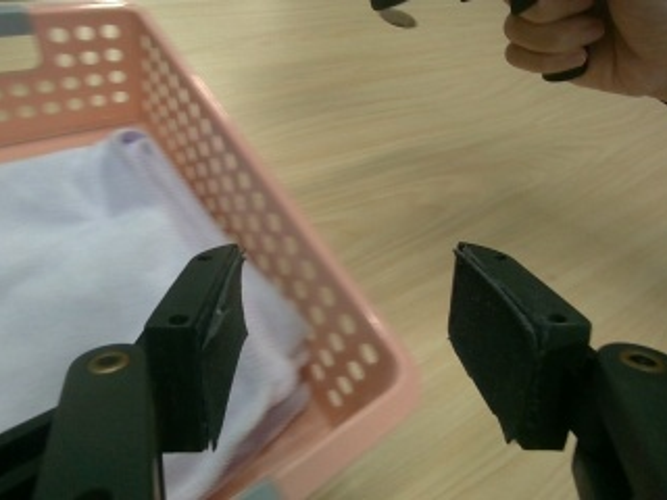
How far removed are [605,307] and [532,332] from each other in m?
0.316

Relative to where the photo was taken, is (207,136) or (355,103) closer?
(207,136)

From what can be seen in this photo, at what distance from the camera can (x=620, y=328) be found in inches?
13.05

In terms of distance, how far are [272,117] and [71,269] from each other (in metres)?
0.217

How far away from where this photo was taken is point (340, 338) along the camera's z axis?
7.83 inches

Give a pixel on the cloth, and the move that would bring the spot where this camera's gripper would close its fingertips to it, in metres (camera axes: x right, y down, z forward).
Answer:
[19, 271], offset (-0.158, 0.003, 0.100)

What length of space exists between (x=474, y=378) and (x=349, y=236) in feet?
0.754

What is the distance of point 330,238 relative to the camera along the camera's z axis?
12.37 inches

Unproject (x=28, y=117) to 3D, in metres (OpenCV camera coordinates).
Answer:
(-0.201, -0.087, 0.284)

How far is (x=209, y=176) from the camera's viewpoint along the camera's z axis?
0.874ft

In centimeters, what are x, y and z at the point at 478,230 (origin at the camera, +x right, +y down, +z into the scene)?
(11.1, -1.5, 35.8)

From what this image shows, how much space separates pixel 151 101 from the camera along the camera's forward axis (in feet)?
1.006

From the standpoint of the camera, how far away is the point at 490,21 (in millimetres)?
632

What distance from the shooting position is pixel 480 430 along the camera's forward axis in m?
0.256

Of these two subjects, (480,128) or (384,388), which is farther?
(480,128)

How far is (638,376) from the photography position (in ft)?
0.214

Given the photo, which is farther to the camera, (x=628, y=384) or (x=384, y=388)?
(x=384, y=388)

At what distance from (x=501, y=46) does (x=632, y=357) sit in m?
0.610
